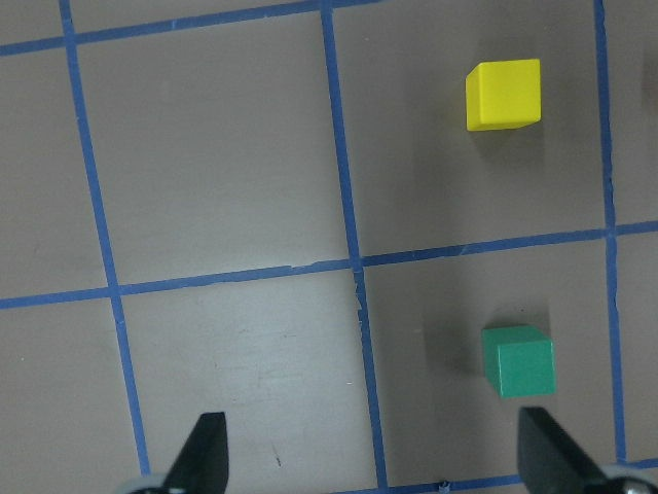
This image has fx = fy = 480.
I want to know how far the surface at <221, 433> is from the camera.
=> 139 mm.
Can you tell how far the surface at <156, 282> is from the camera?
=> 467 mm.
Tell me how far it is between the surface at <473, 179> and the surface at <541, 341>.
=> 156 mm.
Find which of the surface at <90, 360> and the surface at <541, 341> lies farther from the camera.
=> The surface at <90, 360>.
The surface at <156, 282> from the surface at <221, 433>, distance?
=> 357 mm.
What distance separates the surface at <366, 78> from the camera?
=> 437 mm.
